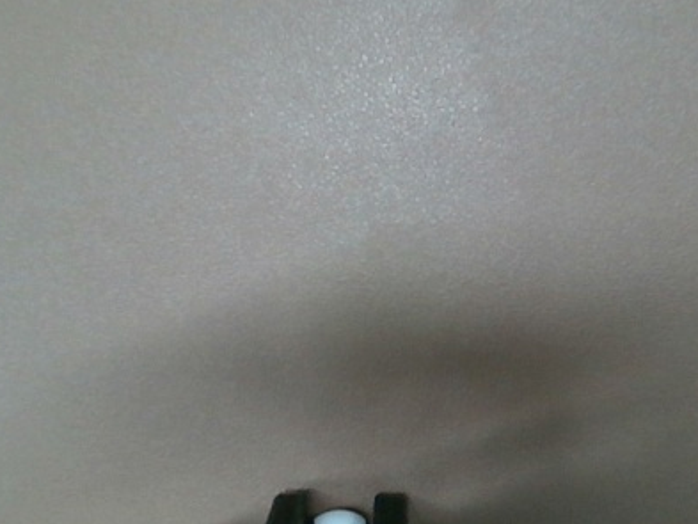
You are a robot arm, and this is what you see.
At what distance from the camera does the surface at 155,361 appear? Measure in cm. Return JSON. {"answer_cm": 15.7}
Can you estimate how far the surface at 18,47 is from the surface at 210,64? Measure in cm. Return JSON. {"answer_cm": 4.5}
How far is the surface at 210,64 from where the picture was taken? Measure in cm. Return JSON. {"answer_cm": 15.3}
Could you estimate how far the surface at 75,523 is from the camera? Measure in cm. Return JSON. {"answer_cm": 16.1}
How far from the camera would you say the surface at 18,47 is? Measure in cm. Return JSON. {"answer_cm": 15.8}
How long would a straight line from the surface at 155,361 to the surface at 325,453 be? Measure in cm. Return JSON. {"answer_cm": 4.4}
